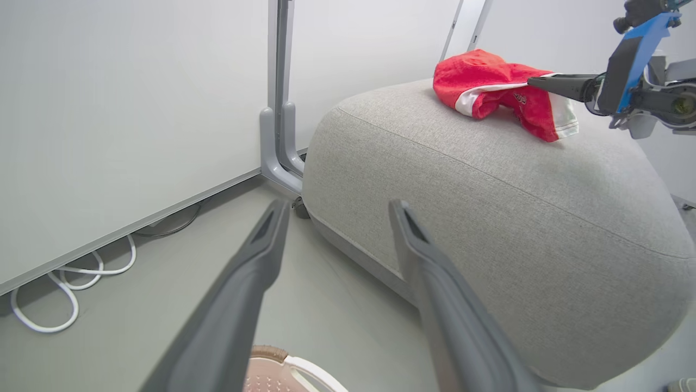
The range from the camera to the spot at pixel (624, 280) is 260 mm.
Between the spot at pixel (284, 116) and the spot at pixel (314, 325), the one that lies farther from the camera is the spot at pixel (284, 116).
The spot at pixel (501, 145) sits 356 mm from the camera.
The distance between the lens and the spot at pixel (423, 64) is 1302 mm.
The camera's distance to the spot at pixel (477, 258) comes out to 344 mm.
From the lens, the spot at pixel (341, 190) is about 463 mm away.
